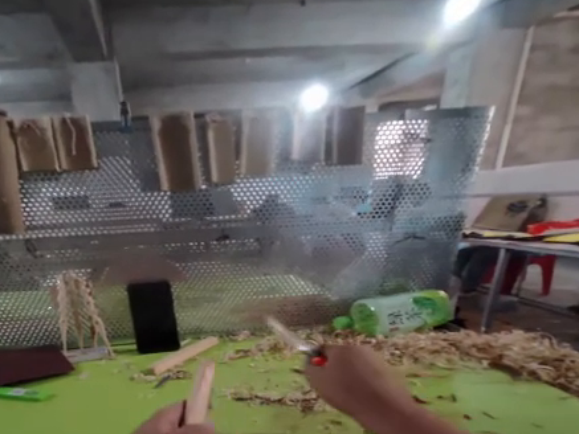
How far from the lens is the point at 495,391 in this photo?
583 millimetres

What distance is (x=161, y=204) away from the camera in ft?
22.743

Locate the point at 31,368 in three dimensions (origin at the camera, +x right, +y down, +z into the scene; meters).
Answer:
(-0.412, 0.309, 0.562)

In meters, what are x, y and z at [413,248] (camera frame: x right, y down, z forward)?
(0.229, 0.086, 0.905)

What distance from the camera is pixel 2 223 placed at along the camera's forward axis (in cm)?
58.4

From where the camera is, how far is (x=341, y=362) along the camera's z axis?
39.7 centimetres

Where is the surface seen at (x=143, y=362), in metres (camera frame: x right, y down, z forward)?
(-0.235, 0.310, 0.627)

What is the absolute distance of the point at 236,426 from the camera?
431 millimetres

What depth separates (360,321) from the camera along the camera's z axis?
839 millimetres

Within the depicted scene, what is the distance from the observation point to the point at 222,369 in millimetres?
615

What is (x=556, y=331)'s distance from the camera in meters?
3.511

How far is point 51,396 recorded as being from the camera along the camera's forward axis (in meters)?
0.486

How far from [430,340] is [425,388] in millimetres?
171

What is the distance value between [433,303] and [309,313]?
0.759 feet
